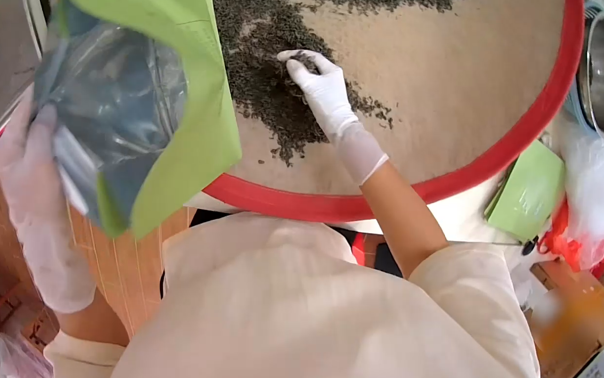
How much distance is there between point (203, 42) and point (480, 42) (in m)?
0.469

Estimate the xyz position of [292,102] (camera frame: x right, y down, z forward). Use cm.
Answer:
(-1.5, -13.7, 46.6)

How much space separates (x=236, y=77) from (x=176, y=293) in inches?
13.53

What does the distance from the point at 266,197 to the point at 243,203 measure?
1.44 inches

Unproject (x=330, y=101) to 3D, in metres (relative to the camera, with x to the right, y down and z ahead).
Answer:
(0.039, -0.116, 0.388)

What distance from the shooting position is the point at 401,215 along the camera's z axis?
348 millimetres

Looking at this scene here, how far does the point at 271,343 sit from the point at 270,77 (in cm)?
38.3

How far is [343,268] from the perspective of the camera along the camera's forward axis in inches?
11.23

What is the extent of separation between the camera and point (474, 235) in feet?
2.059

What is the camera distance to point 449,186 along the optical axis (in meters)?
0.472

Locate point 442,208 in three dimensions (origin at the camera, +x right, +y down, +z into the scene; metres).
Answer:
(0.299, 0.043, 0.592)

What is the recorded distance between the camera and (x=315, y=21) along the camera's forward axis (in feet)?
1.441

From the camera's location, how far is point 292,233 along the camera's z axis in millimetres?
446

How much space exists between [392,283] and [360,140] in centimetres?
19.6

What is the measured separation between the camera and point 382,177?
0.368m

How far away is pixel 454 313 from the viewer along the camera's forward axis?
0.740ft

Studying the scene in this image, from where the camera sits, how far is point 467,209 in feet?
1.996
